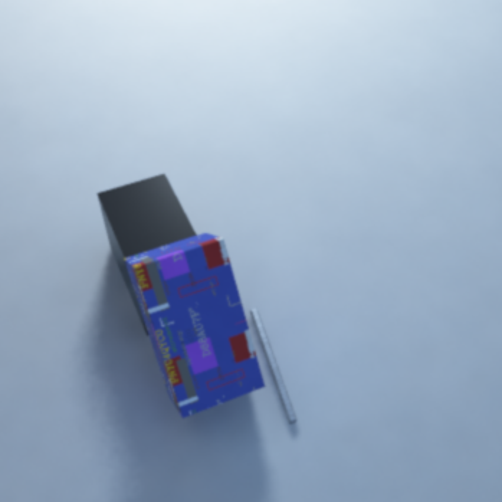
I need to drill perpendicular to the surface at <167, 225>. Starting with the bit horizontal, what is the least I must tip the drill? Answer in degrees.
90 degrees.
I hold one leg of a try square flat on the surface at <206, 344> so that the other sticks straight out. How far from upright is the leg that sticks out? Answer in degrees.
49 degrees.
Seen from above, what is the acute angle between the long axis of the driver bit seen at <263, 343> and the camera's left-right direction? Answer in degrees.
74 degrees.
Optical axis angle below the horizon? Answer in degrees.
50 degrees.
